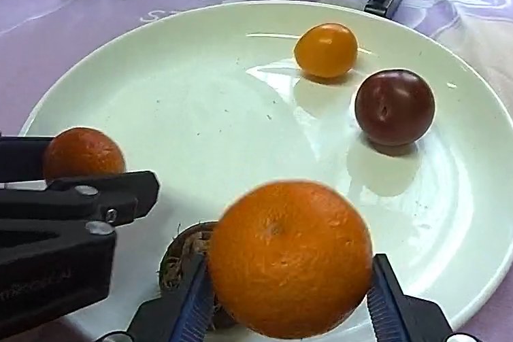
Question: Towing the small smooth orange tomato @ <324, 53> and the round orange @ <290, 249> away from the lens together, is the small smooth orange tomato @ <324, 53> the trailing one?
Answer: no

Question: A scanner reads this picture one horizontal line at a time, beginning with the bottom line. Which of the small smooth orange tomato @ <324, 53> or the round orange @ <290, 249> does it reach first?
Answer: the round orange

